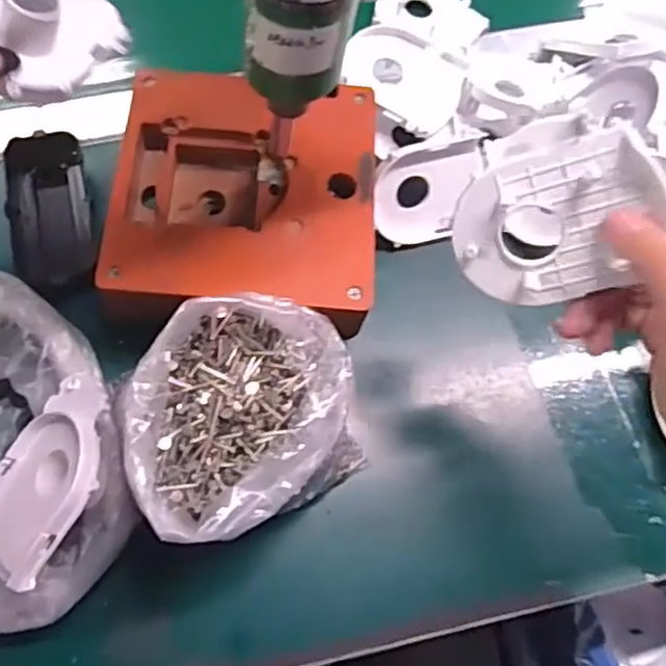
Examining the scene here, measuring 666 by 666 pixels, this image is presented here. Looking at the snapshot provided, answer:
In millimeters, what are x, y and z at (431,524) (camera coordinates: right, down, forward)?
(58, 118, 465)

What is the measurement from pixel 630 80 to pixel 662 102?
5.3cm

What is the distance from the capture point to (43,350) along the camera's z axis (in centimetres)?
37.2

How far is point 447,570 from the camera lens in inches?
17.89

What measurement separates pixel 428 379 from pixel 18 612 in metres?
0.296

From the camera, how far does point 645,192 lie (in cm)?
28.9

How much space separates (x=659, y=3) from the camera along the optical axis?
1.805 ft

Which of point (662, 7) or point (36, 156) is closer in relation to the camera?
point (36, 156)

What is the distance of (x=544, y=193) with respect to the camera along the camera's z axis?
11.74 inches

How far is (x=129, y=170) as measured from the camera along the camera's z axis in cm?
38.8

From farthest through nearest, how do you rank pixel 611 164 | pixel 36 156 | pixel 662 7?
pixel 662 7 > pixel 36 156 > pixel 611 164

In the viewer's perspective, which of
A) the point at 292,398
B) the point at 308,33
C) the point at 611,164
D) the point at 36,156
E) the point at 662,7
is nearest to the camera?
the point at 308,33

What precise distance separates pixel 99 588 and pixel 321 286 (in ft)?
0.675

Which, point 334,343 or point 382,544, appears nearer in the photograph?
point 334,343

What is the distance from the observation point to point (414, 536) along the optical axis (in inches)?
18.35

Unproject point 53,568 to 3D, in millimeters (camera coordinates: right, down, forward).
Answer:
(-147, 121, 355)

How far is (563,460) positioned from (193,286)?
9.44 inches

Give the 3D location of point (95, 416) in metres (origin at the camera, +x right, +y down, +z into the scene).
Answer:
(-0.126, 0.042, 0.352)

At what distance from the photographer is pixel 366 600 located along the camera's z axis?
1.500ft

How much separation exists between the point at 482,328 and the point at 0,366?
311 mm

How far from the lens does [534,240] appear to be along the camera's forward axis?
0.305 meters

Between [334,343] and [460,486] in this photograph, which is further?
[460,486]

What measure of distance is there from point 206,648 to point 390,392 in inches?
8.47
